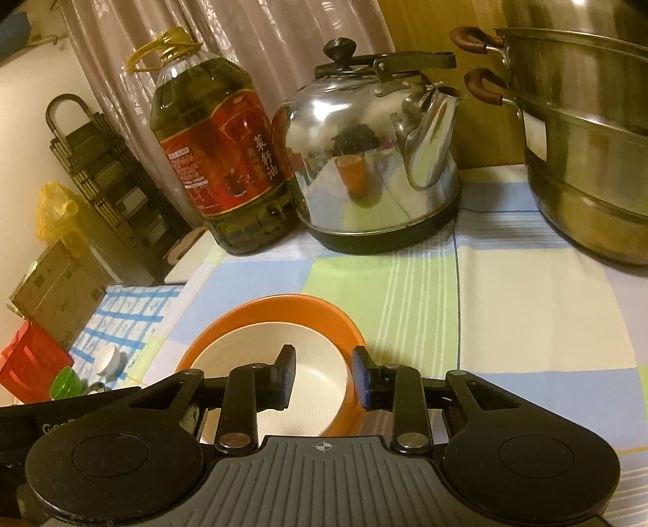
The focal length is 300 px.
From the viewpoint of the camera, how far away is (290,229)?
1.498ft

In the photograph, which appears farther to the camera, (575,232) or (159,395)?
(575,232)

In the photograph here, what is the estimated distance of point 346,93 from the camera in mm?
272

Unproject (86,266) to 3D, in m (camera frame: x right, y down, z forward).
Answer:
(-1.252, -0.050, 1.287)

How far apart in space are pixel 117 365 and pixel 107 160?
1.669 m

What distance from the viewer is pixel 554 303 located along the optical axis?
214 millimetres

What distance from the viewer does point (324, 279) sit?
14.09 inches

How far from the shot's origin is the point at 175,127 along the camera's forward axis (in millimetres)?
322

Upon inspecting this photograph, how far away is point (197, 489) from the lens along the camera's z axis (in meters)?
0.041

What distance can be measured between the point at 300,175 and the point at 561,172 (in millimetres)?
291

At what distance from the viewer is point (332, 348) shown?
0.184m

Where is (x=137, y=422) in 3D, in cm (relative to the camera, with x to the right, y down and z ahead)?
(-4.2, 3.4, 5.5)

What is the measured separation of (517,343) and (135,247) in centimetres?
221.6

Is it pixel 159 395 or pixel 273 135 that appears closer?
pixel 159 395

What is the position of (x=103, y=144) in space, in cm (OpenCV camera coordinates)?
(-156.8, -96.6, 165.5)

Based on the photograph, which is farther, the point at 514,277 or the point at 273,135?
the point at 273,135

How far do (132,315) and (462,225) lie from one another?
3.916ft

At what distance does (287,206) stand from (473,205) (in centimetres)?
26.4

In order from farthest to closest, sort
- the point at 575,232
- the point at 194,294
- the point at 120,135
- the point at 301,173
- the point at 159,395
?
1. the point at 120,135
2. the point at 194,294
3. the point at 301,173
4. the point at 575,232
5. the point at 159,395

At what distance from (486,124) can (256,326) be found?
43.4 centimetres

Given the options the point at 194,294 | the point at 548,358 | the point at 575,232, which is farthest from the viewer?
the point at 194,294

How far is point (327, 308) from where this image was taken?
0.650 feet

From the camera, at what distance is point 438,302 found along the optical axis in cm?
27.5
